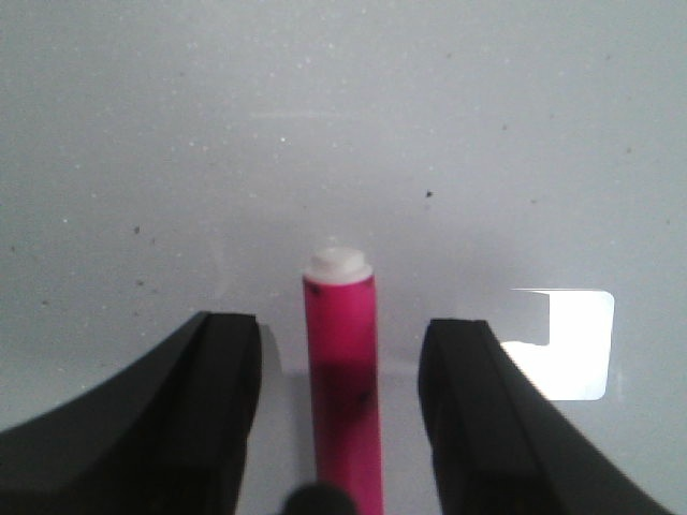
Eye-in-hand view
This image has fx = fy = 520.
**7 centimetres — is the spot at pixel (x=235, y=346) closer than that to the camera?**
No.

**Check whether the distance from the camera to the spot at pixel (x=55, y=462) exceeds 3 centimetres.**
Yes.

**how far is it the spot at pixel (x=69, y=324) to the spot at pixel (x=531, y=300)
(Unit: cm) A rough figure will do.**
11

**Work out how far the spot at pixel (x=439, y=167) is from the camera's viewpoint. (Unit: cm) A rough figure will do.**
12

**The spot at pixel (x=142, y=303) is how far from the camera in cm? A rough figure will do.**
13

